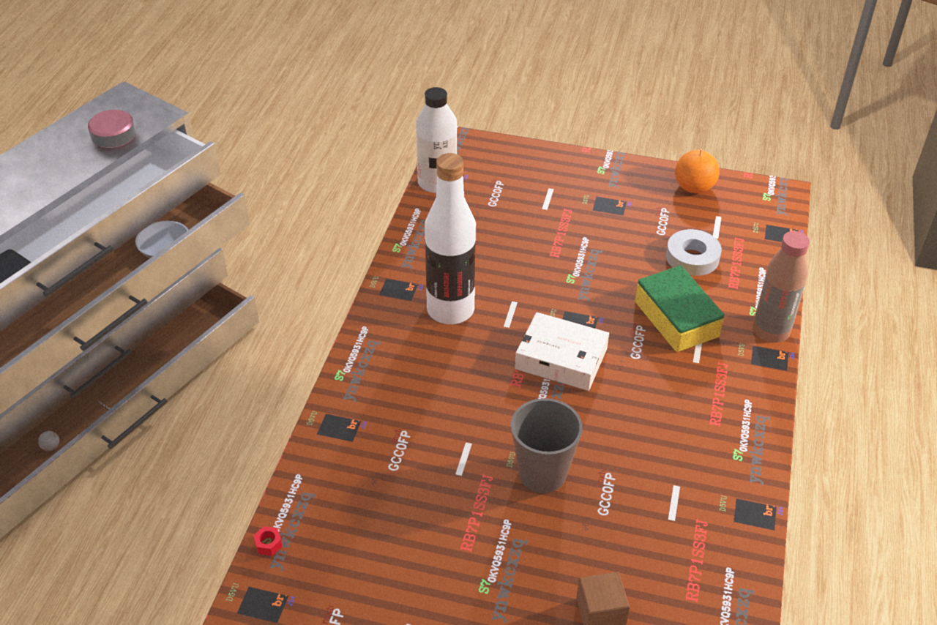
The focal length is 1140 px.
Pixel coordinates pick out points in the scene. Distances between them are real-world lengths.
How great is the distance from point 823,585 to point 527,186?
1016 millimetres

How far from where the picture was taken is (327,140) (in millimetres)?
3056

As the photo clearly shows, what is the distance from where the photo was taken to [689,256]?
58.53 inches

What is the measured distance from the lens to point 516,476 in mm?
1259

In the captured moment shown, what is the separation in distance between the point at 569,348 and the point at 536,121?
1.859 m

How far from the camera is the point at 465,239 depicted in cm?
133.3

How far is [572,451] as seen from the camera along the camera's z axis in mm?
1198

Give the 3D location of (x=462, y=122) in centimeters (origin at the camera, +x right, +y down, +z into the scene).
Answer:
(-1.7, -51.8, 311.7)

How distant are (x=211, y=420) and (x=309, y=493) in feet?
3.900

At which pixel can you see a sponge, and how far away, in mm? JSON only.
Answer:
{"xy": [679, 308], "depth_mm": 1390}

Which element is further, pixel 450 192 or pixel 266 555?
pixel 450 192

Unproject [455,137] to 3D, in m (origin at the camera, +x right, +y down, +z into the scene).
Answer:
(-0.017, -0.239, 1.561)

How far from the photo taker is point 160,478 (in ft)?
7.435

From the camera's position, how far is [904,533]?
219.0 centimetres

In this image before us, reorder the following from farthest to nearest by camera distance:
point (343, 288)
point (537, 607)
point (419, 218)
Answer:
point (343, 288) → point (419, 218) → point (537, 607)

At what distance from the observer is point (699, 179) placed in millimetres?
1571

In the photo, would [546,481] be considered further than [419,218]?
No

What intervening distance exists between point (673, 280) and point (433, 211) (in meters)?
0.322
